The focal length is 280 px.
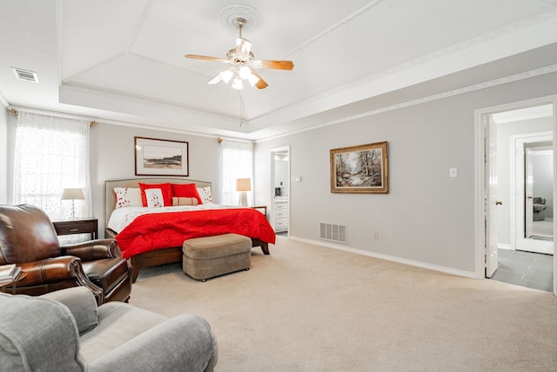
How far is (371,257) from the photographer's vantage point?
4369mm

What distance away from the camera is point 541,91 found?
292cm

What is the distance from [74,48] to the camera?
337cm

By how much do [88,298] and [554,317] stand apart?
11.4 feet

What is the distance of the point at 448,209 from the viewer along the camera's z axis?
3619mm

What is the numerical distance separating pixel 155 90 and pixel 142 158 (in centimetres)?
145

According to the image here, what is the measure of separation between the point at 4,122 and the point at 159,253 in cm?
302

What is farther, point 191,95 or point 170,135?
point 170,135

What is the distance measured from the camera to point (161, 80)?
4.39 metres

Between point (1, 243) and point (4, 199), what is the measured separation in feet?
9.29

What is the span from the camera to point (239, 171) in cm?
679

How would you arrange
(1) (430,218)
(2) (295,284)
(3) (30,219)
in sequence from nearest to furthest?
1. (3) (30,219)
2. (2) (295,284)
3. (1) (430,218)

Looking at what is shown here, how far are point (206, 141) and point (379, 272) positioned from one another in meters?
4.55

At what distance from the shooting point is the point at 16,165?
4192mm

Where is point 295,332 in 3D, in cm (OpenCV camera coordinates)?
(13, 113, 214)

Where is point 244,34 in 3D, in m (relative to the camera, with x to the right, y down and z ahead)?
(-0.41, -1.82, 3.34)

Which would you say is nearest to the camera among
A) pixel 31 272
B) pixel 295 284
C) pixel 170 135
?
pixel 31 272

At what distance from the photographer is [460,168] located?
11.5 feet

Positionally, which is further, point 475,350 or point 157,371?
point 475,350

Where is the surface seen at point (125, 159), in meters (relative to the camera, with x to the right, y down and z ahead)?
(-2.88, -0.51, 5.26)

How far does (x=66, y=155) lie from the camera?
4.62 metres

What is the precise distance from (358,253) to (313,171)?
177cm

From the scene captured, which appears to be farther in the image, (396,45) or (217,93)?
(217,93)
